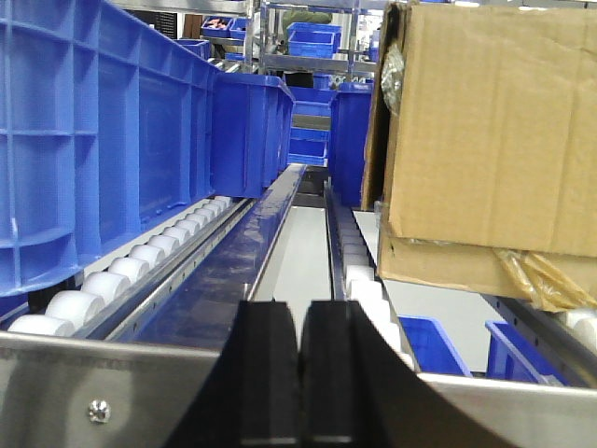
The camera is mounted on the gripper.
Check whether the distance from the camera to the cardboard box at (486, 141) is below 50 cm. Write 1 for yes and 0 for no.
1
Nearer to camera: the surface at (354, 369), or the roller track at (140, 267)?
The surface at (354, 369)
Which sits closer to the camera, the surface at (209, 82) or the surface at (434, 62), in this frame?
The surface at (434, 62)
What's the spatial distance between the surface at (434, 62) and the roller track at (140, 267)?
26.4 cm
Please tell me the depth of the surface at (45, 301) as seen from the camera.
29.8 cm
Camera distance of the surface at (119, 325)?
30.0 cm
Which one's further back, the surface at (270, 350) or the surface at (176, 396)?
The surface at (176, 396)
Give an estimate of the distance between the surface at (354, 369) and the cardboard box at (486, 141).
27.4 cm
